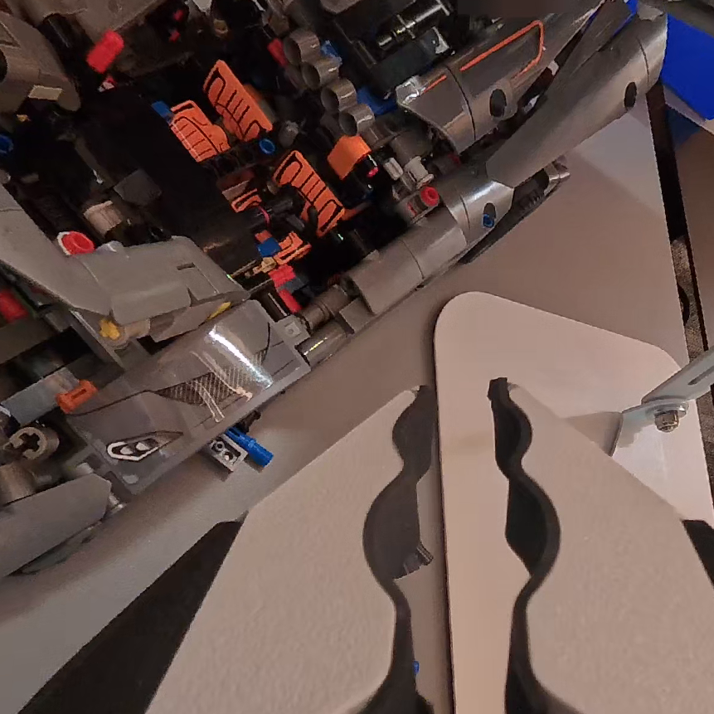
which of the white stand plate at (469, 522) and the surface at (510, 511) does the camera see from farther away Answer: The white stand plate at (469, 522)
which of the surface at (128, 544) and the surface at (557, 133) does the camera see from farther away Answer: The surface at (557, 133)
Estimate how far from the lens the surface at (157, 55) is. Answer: About 22.8 centimetres
